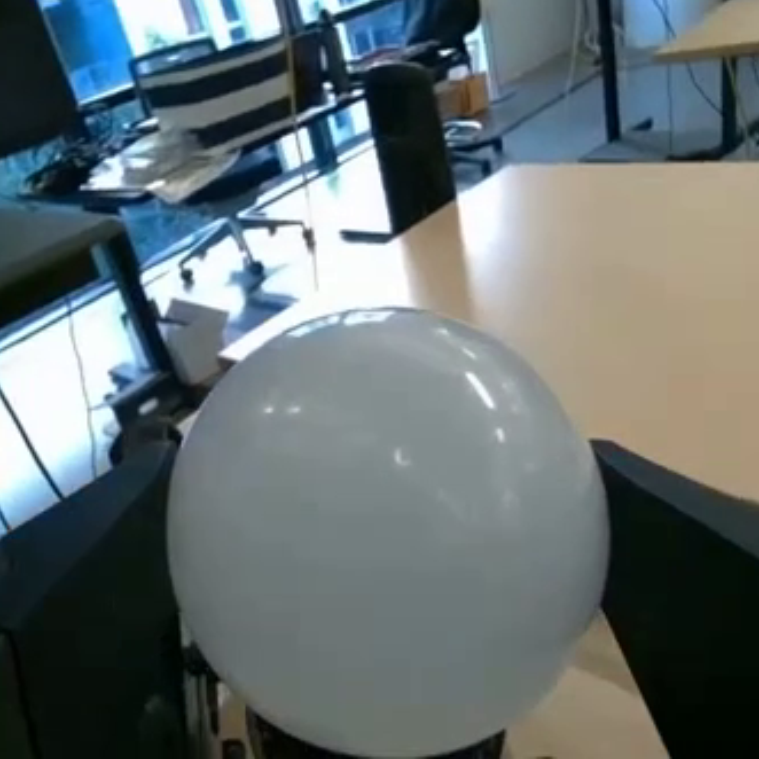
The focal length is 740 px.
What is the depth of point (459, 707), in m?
0.083
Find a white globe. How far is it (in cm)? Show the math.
Pixel: (388, 505)
Edges: (170, 533), (606, 533)
Span in pixels = 606 − 170 = 436 px
True span ≈ 5.3 cm
Depth = focal length × true span / span in pixels = 740 × 5.3 / 436 = 9.0 cm
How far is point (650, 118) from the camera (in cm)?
331.4
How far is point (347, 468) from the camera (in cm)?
8.4
